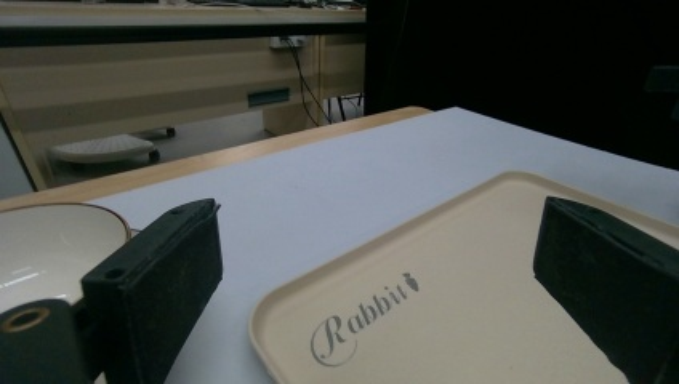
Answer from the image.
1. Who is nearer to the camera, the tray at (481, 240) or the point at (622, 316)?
the point at (622, 316)
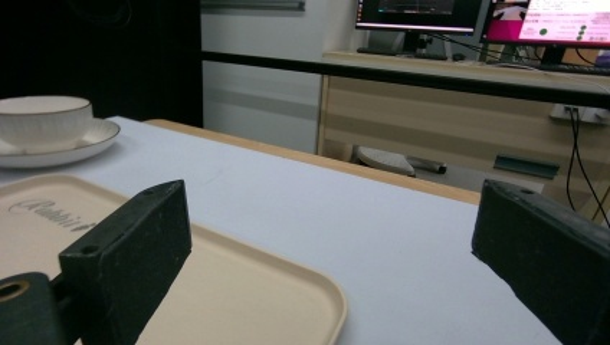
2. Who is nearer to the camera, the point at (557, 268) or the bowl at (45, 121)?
the point at (557, 268)
